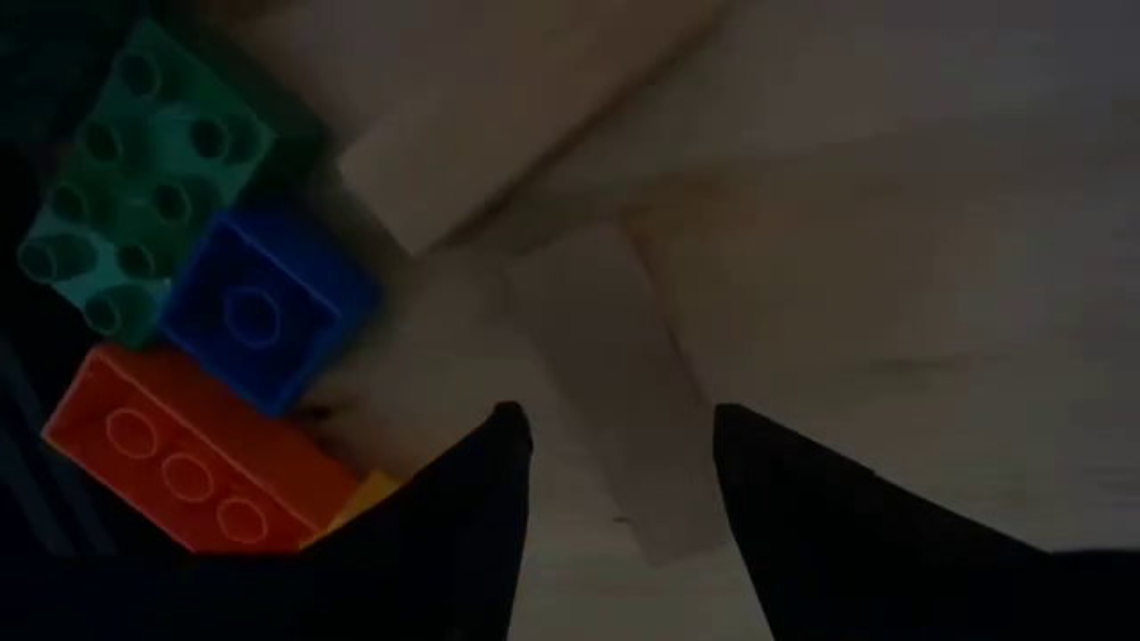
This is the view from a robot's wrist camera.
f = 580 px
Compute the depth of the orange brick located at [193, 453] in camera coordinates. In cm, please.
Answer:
13.1
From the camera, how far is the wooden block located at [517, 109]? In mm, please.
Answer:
108
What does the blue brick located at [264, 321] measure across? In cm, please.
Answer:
3.3
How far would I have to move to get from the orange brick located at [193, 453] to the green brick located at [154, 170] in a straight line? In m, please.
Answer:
0.063
